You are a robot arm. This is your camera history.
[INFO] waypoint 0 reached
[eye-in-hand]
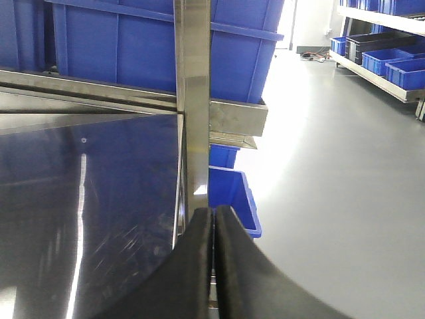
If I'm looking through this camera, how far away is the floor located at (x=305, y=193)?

1.80 m

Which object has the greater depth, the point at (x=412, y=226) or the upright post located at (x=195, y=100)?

the point at (x=412, y=226)

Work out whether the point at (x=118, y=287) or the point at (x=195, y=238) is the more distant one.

the point at (x=118, y=287)

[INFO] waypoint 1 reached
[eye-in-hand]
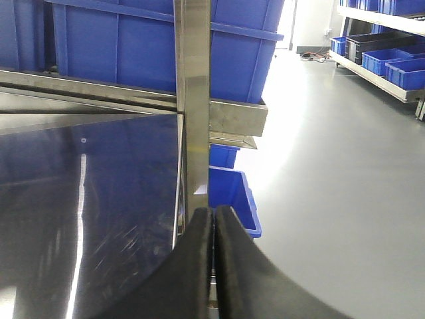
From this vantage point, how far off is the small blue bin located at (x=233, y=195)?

1.29 m

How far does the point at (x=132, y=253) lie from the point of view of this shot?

0.32 m

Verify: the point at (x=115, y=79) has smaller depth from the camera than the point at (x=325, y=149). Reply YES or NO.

YES

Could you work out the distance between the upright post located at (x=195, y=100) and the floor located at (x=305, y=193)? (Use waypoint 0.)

1.32 m

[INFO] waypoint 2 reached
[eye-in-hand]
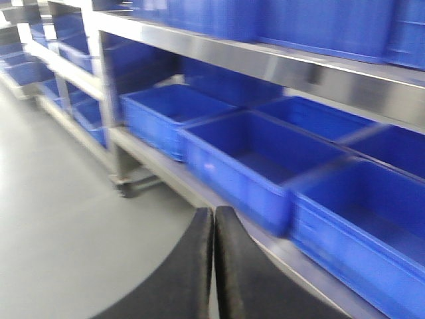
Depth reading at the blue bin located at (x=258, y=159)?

1.28 m

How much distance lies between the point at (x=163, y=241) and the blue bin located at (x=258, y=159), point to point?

0.55 m

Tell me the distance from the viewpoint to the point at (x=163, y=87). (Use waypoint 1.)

0.73 m

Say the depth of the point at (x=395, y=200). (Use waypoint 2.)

0.93 m

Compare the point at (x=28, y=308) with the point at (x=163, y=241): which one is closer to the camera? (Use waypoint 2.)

the point at (x=28, y=308)

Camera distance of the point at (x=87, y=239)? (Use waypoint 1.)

0.33 m

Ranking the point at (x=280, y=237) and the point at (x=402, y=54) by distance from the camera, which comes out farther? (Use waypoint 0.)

the point at (x=402, y=54)

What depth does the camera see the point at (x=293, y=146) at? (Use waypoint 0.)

2.30 m

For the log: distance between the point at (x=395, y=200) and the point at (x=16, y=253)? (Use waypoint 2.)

1.42 m

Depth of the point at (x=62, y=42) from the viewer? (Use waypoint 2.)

1.87 m

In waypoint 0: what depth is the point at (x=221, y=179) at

1.27 m

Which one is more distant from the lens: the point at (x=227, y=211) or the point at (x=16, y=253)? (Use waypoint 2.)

the point at (x=16, y=253)

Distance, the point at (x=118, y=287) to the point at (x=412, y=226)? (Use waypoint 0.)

1.68 m

